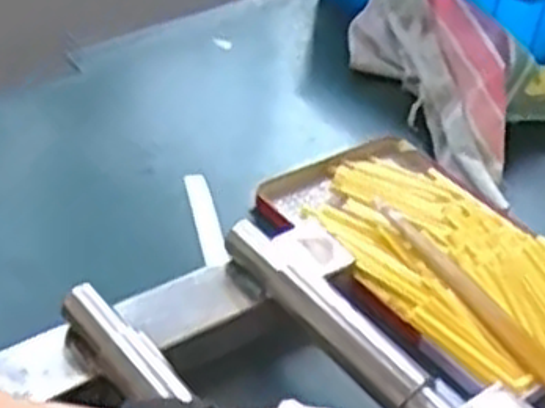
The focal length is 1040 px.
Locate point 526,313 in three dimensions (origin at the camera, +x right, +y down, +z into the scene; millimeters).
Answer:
(132, 57, 539)

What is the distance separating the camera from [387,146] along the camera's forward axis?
2.151ft

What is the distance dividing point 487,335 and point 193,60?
31.4 centimetres

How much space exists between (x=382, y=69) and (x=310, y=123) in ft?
0.228

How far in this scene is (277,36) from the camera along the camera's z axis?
0.778m

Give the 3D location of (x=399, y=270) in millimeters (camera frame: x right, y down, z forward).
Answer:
(68, 35, 554)

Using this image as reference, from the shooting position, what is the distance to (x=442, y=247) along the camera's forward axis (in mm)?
576

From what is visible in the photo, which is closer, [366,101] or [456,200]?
[456,200]

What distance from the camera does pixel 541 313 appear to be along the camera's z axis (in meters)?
0.539

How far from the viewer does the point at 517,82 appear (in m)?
0.683

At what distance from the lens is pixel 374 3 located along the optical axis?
75.6 centimetres

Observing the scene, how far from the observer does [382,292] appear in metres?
0.539

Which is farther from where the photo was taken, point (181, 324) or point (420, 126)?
point (420, 126)

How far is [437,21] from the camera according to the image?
0.712 m

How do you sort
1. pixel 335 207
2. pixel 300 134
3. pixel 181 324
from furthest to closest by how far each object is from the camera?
pixel 300 134 > pixel 335 207 > pixel 181 324

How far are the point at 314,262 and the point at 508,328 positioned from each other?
10.4 cm

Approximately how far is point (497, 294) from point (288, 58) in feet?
0.922

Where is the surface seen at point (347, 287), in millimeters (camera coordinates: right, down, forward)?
(39, 43, 537)

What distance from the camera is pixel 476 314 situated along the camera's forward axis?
535 millimetres

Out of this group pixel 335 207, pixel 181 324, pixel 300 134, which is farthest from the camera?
pixel 300 134

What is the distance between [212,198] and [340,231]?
3.32 inches

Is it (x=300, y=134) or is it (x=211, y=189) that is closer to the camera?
(x=211, y=189)

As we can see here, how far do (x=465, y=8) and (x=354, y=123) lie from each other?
0.108m
